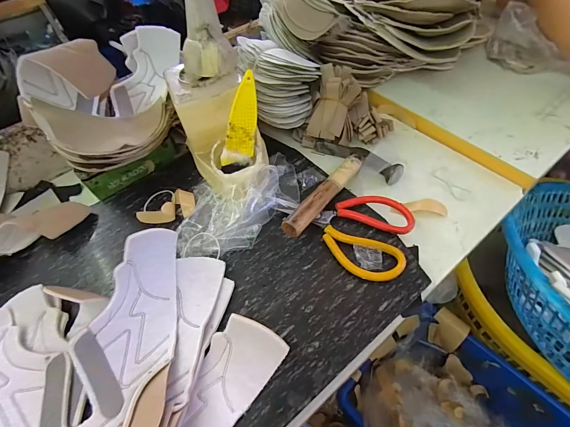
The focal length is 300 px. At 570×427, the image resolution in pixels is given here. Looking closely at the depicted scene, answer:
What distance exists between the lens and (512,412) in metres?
0.61

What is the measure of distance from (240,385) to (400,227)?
25.9 centimetres

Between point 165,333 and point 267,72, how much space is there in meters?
0.37

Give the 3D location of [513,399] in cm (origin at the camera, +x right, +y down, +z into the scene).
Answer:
(43.6, 35.6, 58.1)

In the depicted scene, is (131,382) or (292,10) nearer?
(131,382)

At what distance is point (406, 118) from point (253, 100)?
27.8 cm

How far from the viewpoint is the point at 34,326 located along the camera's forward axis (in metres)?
0.34

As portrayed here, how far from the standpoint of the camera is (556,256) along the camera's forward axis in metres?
0.52

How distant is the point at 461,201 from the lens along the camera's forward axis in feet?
1.38

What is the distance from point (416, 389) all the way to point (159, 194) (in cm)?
60.8

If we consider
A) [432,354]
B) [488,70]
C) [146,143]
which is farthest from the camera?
[432,354]

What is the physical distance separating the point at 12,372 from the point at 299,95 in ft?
1.60

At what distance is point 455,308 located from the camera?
0.64m

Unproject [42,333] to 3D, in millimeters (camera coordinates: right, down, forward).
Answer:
(-263, 131, 338)

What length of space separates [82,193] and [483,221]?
61.3 cm

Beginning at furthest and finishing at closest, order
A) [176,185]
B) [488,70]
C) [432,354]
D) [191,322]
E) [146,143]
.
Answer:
[432,354] > [488,70] > [176,185] > [146,143] > [191,322]

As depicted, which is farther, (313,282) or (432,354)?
(432,354)

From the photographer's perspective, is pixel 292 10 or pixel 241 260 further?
pixel 292 10

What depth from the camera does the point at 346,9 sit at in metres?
0.50

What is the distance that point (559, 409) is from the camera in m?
0.50

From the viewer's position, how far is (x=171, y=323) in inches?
13.10

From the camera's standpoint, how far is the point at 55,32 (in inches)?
85.06

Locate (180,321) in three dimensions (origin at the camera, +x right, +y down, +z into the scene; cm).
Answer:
(-11.4, 11.7, 33.6)
